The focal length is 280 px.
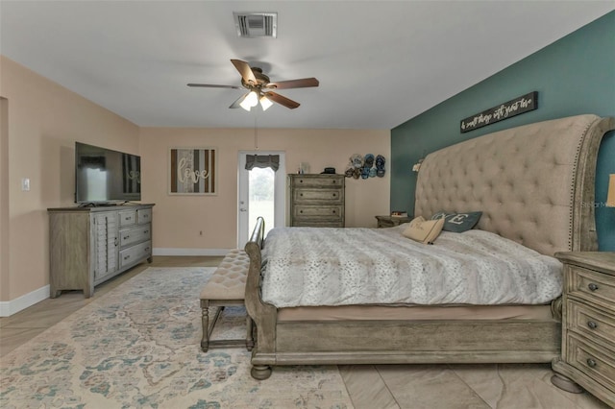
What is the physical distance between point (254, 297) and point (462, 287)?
1.32m

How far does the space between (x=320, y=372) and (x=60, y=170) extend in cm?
369

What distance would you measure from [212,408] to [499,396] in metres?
1.64

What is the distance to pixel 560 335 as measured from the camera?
183 centimetres

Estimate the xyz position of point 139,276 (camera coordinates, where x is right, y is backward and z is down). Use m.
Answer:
(-2.35, -3.94, 1.02)

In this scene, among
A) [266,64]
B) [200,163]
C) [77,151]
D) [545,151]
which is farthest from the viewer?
[200,163]

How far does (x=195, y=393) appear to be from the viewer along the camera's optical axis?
5.45 feet

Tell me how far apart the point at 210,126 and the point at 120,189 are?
1929mm

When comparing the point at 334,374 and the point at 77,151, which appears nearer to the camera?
the point at 334,374

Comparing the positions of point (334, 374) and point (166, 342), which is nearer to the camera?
point (334, 374)

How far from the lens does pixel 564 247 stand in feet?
6.29

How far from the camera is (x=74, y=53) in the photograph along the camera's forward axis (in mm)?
2523

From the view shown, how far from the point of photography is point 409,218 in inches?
172

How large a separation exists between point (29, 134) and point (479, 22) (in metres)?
4.27

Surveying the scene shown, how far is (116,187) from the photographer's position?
13.0ft

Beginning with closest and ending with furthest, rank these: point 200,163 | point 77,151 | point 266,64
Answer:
1. point 266,64
2. point 77,151
3. point 200,163

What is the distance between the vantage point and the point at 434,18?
78.7 inches

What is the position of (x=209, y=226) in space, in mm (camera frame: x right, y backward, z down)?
(-1892, -5398, 415)

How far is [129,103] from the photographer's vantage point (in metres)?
3.92

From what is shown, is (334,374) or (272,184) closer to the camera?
(334,374)

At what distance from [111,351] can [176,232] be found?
348 centimetres

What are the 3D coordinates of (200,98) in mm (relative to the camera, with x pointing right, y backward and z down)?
(-1399, -3670, -1387)

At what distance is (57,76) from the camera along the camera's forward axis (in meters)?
3.05
